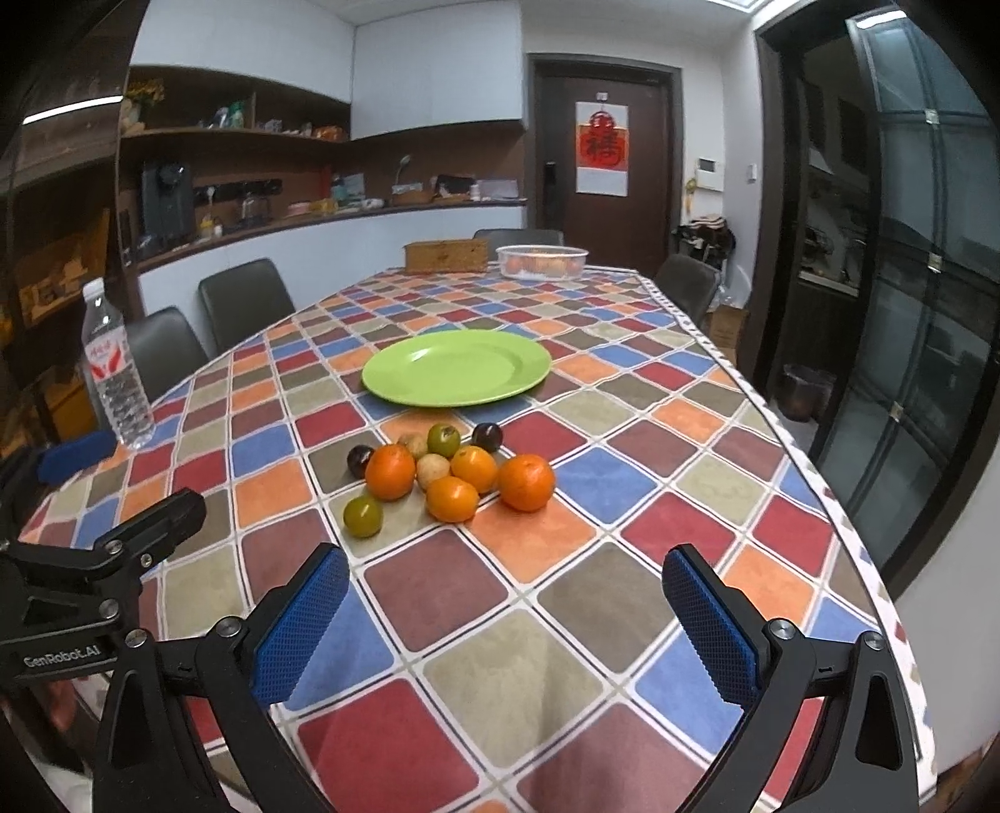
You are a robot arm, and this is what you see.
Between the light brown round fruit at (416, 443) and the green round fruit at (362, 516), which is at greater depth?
light brown round fruit
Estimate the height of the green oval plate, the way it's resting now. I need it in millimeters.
18
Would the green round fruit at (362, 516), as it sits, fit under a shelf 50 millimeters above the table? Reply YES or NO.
YES
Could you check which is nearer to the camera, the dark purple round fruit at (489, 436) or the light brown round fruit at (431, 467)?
light brown round fruit
